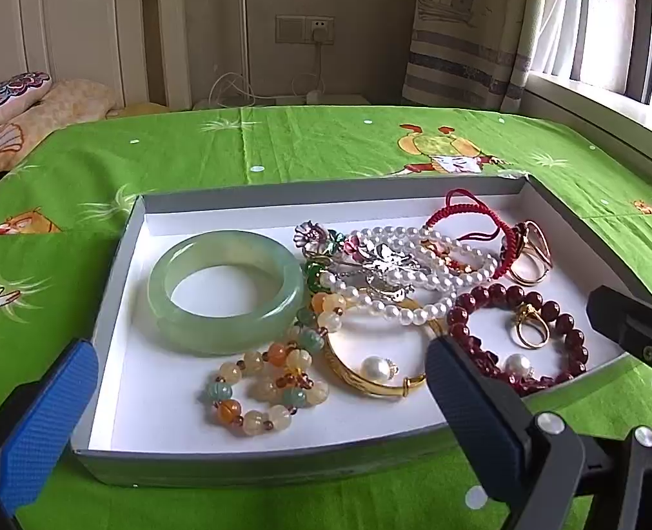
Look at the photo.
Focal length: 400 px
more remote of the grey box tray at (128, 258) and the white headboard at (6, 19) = white headboard
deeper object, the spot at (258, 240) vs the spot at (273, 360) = spot at (258, 240)
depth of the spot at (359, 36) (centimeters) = 105
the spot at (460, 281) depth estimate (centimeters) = 20
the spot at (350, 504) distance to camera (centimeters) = 13
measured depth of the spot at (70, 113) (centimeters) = 76
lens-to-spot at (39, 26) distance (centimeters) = 77
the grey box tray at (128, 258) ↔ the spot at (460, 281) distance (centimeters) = 17
